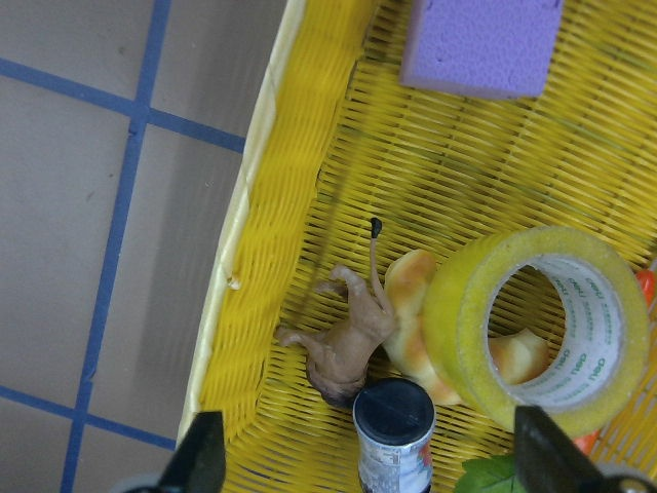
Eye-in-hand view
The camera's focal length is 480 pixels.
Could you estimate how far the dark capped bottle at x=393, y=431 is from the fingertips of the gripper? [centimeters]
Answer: Approximately 12.2 cm.
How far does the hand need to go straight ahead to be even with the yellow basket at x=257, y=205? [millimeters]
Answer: About 97 mm.
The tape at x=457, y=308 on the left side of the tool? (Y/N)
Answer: N
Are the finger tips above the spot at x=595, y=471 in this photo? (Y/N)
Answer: Y.
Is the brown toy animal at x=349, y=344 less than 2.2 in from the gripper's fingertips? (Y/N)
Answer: N
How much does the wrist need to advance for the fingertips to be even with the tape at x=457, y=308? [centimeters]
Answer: Close to 9.0 cm.
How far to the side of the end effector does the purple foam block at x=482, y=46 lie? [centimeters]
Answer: 5.8 cm right or so.
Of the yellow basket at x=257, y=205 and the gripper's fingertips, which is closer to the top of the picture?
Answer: The yellow basket at x=257, y=205 is closer to the top edge than the gripper's fingertips.
